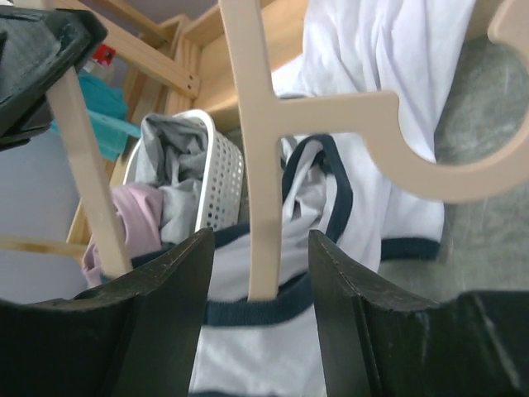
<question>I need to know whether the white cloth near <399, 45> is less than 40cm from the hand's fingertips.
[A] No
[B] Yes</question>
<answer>B</answer>
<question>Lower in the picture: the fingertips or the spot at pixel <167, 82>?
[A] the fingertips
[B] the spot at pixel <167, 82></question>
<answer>A</answer>
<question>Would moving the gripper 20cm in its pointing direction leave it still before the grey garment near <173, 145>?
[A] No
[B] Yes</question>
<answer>B</answer>
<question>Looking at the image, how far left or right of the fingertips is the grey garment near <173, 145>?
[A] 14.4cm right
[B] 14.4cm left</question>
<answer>B</answer>
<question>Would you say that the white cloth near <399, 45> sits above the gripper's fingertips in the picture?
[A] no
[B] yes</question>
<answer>B</answer>
